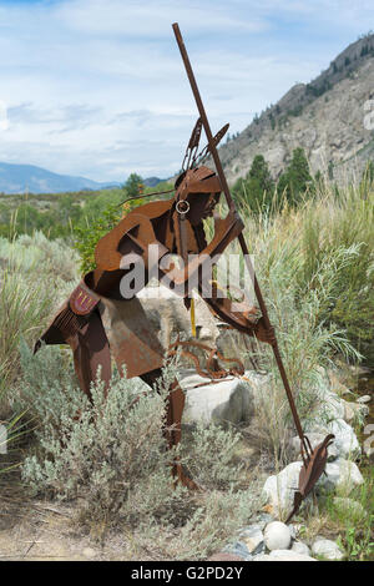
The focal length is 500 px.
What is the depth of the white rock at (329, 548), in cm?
243.0
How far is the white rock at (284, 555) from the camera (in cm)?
230.8
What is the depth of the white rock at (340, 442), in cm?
330.7
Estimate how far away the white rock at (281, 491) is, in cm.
278.3
